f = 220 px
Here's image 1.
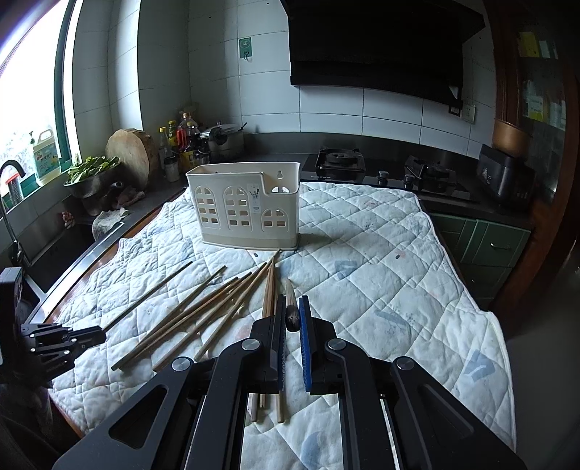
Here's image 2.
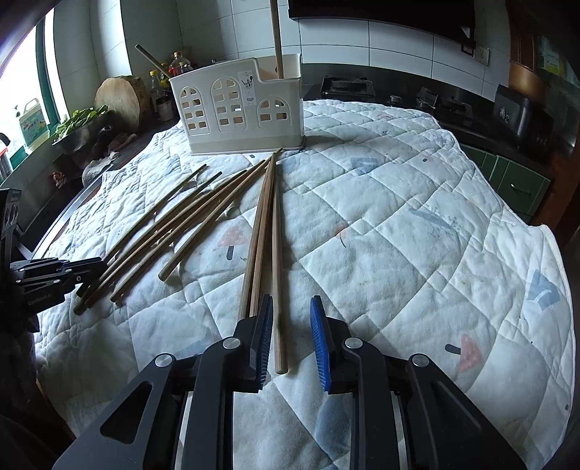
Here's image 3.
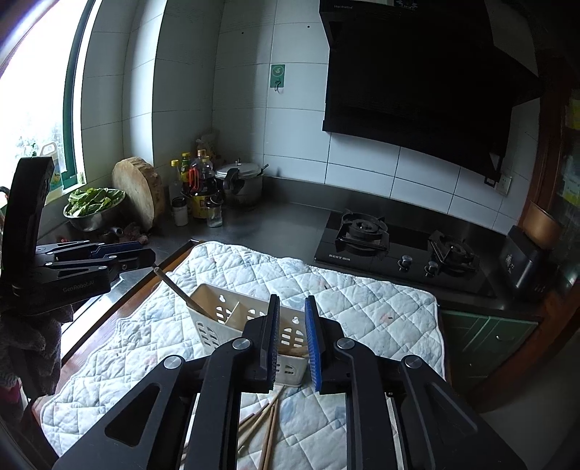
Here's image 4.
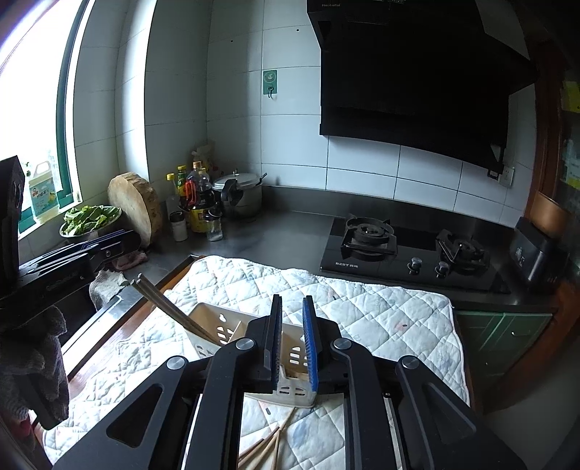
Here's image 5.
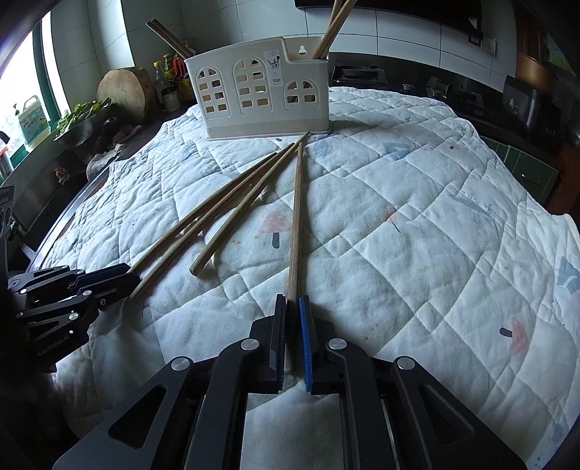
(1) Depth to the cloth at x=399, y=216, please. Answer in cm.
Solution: 16.5 centimeters.
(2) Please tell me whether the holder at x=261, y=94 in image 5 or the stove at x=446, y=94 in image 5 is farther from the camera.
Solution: The stove is farther.
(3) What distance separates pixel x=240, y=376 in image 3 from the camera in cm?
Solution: About 6.5 centimeters.
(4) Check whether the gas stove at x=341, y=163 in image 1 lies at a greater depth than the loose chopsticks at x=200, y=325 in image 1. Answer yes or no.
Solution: yes
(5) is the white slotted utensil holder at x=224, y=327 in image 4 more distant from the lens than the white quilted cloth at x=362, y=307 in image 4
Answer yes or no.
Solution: no
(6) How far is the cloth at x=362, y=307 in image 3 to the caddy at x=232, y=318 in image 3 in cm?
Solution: Approximately 32.8 centimeters.
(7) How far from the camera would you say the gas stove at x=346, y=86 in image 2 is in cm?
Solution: 66.0 centimeters from the camera.
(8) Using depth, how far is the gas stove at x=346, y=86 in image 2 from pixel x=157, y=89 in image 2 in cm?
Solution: About 80.2 centimeters, straight-line.
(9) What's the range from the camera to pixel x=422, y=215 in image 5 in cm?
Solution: It's about 16.3 centimeters away.
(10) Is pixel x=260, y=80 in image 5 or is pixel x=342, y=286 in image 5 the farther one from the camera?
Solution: Pixel x=260, y=80 in image 5, it's more distant.
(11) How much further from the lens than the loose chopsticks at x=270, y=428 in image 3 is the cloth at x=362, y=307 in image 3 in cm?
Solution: The gap is 25.0 centimeters.
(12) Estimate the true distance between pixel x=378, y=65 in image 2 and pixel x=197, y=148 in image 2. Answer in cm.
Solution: The distance is about 101.1 centimeters.
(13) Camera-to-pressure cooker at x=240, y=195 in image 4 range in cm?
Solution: Looks like 89.4 centimeters.
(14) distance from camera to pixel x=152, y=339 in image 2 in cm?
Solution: 13.0 centimeters or so.
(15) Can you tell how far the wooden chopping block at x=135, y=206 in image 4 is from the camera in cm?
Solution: Depth: 63.8 centimeters.
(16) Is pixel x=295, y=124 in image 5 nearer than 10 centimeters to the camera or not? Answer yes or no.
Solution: no
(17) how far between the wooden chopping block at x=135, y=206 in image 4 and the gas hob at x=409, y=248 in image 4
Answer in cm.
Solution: Around 103.5 centimeters.
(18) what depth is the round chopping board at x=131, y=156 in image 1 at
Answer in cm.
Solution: It's about 68.9 centimeters away.
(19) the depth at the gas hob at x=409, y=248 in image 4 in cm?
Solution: Depth: 79.2 centimeters.
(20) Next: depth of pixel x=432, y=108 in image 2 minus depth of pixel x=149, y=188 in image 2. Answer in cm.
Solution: by 31.2 centimeters
